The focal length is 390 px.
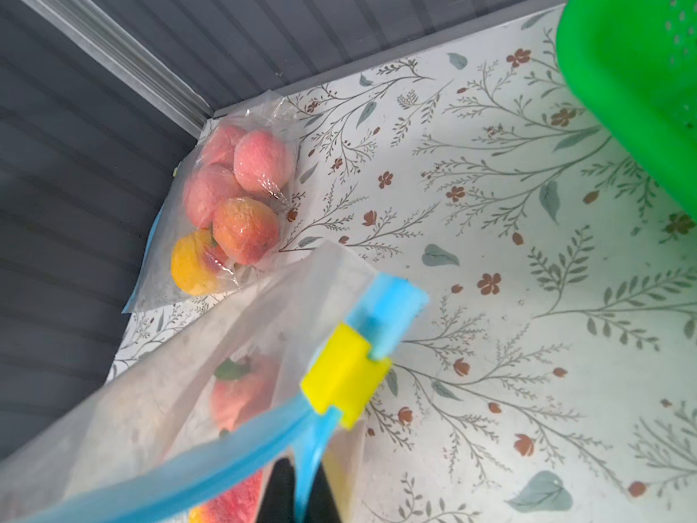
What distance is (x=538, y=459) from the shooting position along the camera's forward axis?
9.62 inches

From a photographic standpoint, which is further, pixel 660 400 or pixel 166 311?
pixel 166 311

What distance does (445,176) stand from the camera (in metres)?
0.35

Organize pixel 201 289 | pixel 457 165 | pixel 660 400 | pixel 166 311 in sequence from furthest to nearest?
pixel 166 311 → pixel 201 289 → pixel 457 165 → pixel 660 400

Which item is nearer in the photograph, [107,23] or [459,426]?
[459,426]

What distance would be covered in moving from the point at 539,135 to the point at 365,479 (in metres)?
0.28

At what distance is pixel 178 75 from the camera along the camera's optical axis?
610mm

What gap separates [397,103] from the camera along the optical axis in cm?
41.4

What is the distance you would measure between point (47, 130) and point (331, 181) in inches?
16.77

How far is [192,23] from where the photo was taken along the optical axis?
500 millimetres

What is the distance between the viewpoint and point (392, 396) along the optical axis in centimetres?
30.4

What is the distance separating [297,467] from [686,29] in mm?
310

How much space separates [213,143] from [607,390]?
41.4cm

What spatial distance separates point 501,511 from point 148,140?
665mm

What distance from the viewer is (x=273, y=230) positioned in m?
0.40

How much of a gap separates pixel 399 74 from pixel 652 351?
32.4 centimetres

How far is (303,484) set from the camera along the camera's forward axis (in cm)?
8.1

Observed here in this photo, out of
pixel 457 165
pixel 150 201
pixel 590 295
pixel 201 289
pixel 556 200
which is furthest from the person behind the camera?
pixel 150 201

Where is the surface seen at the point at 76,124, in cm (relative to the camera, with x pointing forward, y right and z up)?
(52.9, -40.8, 19.2)

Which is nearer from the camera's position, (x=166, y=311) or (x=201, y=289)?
(x=201, y=289)

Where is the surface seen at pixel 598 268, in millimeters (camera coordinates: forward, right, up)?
(265, 155, -4)

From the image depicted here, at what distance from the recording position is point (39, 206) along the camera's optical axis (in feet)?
1.62

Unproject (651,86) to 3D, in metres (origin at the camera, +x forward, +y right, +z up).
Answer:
(0.264, 0.186, 0.101)
